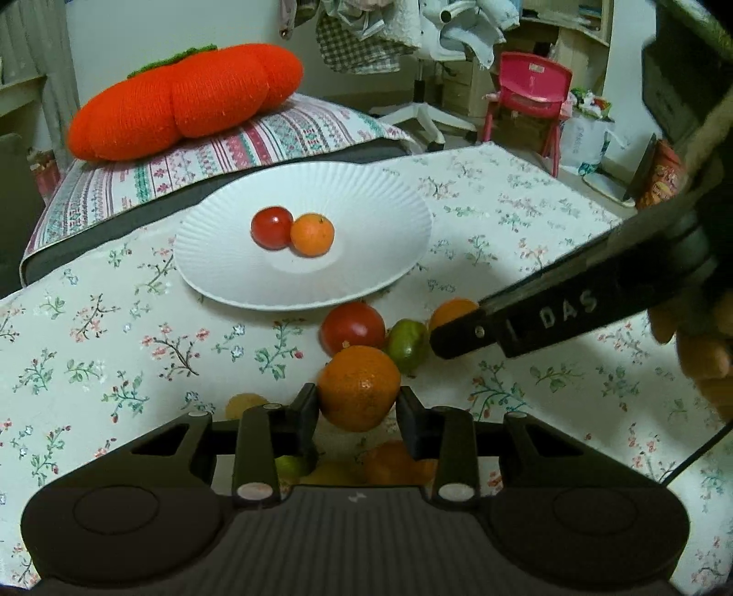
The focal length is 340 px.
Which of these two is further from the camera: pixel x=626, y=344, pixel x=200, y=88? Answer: Pixel x=200, y=88 is deeper.
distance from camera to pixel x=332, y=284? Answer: Looks like 24.1 cm.
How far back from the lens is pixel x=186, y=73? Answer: Roughly 29.1 cm from the viewpoint.
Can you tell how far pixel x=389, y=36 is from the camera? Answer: About 84.3 cm from the camera.
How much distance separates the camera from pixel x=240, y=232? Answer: I'd say 29.1 cm.
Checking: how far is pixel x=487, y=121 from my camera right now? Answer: Looks like 121.1 cm.
